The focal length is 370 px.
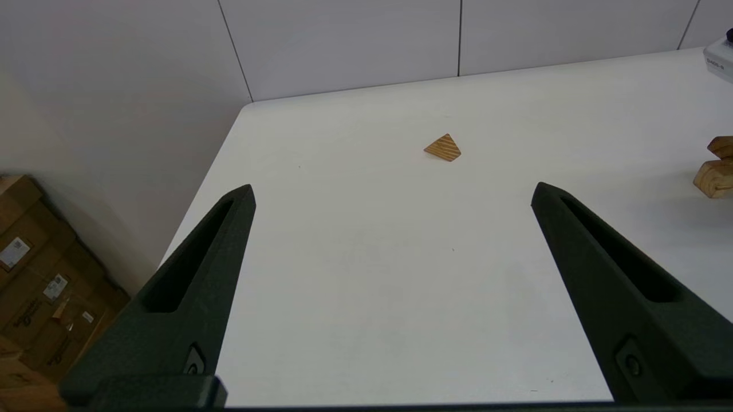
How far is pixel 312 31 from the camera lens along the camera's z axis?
2.108 ft

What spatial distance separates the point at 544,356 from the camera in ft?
0.926

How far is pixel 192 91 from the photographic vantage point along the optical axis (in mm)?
708

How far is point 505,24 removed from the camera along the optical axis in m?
0.645

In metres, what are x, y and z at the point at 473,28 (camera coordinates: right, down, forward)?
(0.181, -0.321, 0.649)

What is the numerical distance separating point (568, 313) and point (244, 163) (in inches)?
17.93

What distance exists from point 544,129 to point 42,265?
1166mm

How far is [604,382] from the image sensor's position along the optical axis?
0.262 meters

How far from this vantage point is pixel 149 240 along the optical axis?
0.985m

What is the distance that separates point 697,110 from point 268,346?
64.5cm

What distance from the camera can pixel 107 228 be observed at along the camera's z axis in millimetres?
1023

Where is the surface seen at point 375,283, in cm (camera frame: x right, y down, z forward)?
(0.4, 7.0, 35.4)

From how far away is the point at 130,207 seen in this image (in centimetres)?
90.3

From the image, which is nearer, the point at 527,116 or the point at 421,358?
the point at 421,358

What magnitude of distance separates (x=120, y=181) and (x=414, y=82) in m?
0.704

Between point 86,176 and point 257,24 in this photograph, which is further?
point 86,176

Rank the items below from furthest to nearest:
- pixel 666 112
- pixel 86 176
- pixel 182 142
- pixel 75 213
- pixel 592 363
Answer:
pixel 75 213
pixel 86 176
pixel 182 142
pixel 666 112
pixel 592 363

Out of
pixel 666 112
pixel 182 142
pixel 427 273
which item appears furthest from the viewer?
pixel 182 142

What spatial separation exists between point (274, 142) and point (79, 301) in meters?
0.891

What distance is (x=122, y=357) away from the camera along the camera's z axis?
0.061 m

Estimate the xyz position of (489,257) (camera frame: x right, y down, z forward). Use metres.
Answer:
(0.116, 0.046, 0.362)

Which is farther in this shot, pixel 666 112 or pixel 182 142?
pixel 182 142

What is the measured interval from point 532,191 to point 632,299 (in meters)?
0.379
